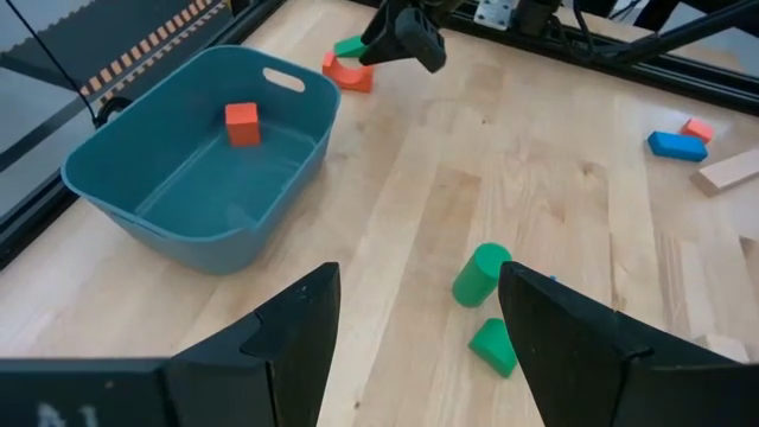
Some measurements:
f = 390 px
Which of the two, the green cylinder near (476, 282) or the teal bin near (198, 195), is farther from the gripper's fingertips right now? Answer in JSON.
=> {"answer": "teal bin"}
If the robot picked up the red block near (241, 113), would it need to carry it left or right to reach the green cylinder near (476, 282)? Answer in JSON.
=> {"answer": "right"}
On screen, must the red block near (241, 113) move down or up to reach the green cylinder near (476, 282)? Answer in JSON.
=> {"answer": "down"}
